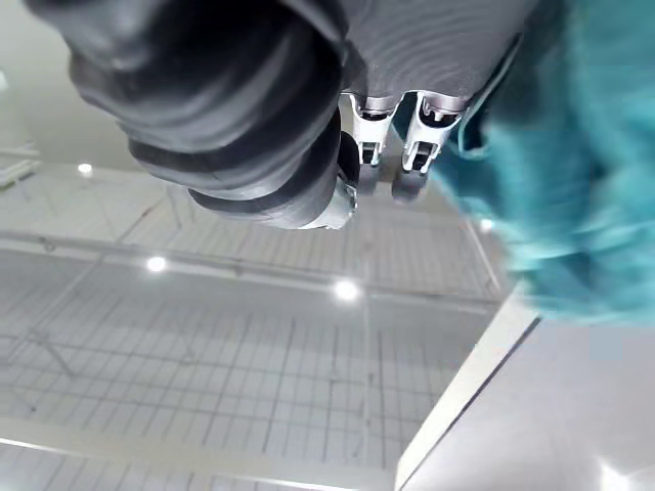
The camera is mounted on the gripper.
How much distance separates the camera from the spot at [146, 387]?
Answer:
Estimated at 192.2 cm.
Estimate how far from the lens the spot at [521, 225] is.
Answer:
The camera is 8.3 cm from the spot at [521, 225].
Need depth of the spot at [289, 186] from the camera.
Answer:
Roughly 8.8 cm.
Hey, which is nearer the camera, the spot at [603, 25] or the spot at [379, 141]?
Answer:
The spot at [603, 25] is nearer the lens.
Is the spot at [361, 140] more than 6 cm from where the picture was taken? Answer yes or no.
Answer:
Yes.
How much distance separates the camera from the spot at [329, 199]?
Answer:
12.0 cm.
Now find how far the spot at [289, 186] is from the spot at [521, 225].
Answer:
approx 6.4 cm
